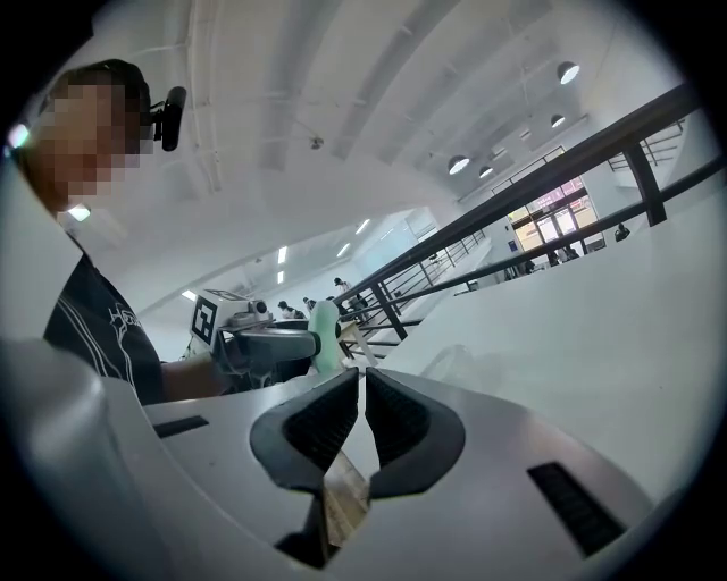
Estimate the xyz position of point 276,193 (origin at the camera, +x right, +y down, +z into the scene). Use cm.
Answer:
(-145.9, -160.6, 249.3)

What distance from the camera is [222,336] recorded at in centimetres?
16.1

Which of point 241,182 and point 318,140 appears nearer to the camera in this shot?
point 318,140

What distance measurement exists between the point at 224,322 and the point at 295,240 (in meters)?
2.743

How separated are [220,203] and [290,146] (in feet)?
4.788

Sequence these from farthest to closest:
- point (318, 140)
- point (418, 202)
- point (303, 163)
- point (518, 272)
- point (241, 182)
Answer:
point (518, 272) > point (418, 202) > point (303, 163) > point (241, 182) > point (318, 140)

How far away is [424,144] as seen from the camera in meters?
3.527

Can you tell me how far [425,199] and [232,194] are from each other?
4849mm

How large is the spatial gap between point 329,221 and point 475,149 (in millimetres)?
5219

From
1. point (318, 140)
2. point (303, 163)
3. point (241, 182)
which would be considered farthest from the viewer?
point (303, 163)

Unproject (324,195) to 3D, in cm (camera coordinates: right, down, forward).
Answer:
(-73.1, -175.6, 296.3)

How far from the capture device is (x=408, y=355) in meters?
0.425

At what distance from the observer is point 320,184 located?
293.7 centimetres

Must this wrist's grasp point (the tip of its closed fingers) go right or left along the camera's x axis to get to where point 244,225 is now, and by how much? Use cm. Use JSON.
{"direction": "left", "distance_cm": 178.7}

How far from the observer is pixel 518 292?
36.3 centimetres

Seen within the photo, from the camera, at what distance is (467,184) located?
523.8 cm

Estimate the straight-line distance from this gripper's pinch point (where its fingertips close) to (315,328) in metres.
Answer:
0.083

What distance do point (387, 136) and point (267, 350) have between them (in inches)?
178.42

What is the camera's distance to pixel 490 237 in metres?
5.792

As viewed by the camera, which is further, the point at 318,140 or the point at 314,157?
the point at 314,157

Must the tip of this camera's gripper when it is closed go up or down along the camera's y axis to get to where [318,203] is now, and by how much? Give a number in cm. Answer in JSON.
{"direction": "up", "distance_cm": 160.6}

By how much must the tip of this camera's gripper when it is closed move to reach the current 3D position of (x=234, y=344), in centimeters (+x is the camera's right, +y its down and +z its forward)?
(-14.0, 1.2, 5.7)

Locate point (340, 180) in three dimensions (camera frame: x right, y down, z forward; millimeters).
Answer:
(-468, -2216, 3168)

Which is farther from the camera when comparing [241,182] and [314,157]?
[314,157]

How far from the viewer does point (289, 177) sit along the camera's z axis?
2616 millimetres

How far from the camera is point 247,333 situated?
0.170 meters

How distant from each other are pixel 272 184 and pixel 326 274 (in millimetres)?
3588
